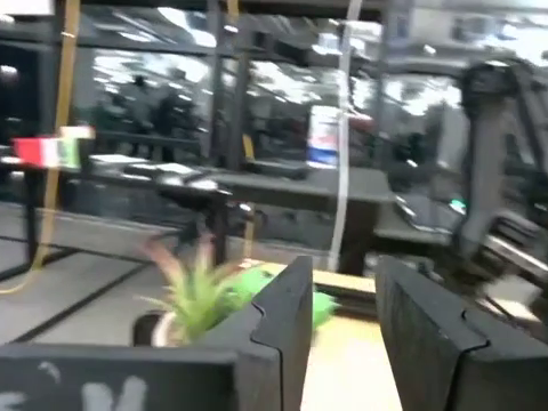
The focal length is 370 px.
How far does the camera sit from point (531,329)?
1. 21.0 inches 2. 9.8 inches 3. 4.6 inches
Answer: 1
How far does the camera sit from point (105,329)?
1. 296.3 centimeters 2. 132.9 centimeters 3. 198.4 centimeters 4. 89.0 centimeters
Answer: 3
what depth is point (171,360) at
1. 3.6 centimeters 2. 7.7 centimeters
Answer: 1
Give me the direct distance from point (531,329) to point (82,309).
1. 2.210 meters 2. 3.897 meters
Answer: 1
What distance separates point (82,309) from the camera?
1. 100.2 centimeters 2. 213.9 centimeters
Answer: 2
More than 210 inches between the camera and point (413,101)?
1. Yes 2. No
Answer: 2
